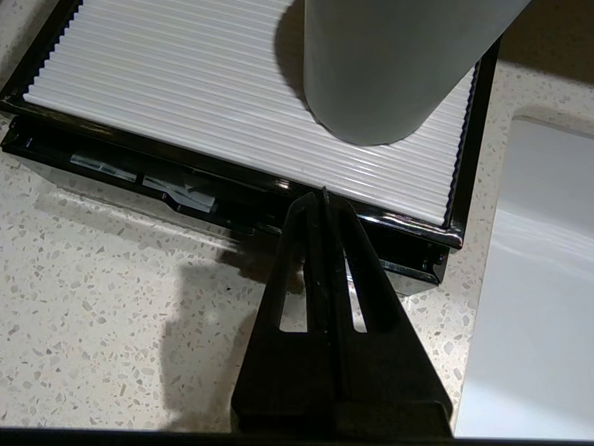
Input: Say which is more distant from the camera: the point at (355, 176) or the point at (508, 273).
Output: The point at (508, 273) is deeper.
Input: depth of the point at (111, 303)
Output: Depth: 22.3 cm.
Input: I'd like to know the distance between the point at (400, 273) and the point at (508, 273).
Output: I'd say 25.0 cm.
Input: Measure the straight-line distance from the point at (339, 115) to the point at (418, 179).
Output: approx 4.4 cm
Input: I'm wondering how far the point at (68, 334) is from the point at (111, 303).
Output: Around 2.8 cm, point to point.
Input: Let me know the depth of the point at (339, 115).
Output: Approximately 16.4 cm.
